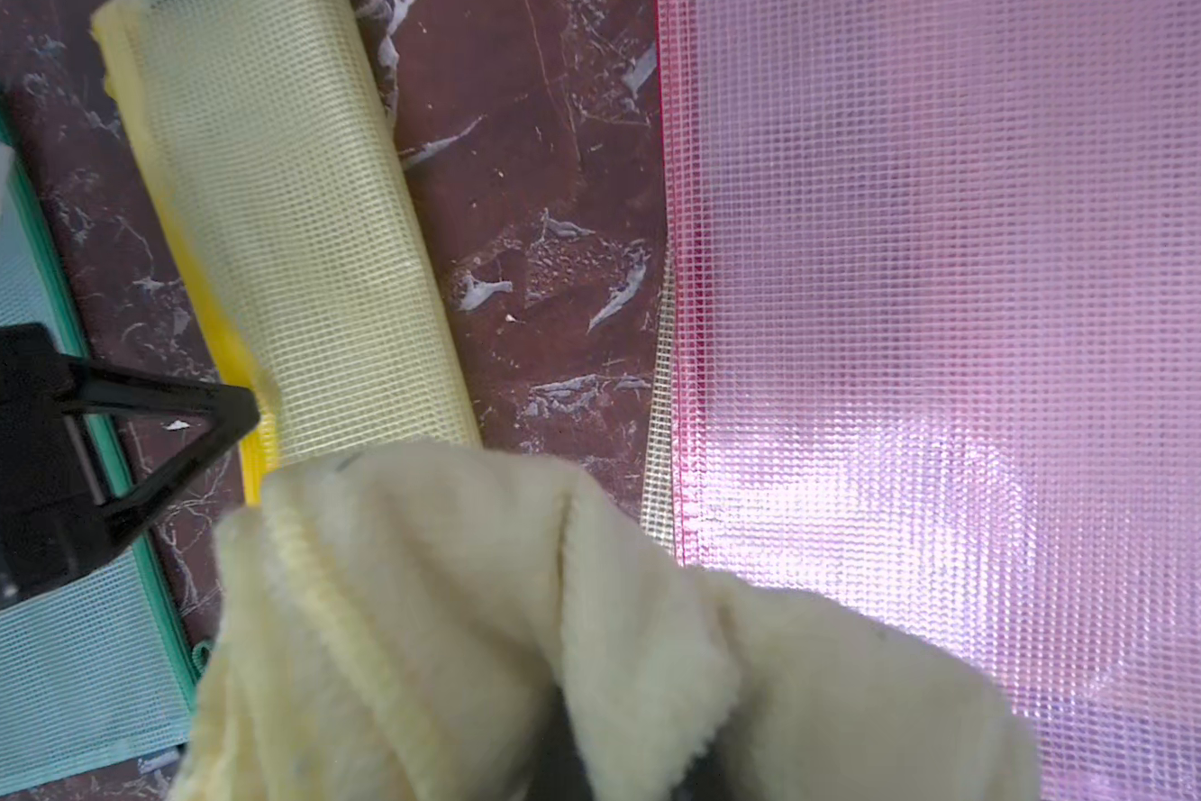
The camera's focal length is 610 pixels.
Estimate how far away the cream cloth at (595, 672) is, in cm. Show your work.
Actual span ≈ 11.6 cm
Opposite edges: (206, 672), (980, 672)
Apparent span = 980 - 206 = 774 px
Depth = focal length * actual span / apparent span = 610 * 11.6 / 774 = 9.1 cm
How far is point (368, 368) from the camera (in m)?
0.268
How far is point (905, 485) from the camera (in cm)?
21.8
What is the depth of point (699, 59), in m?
0.228
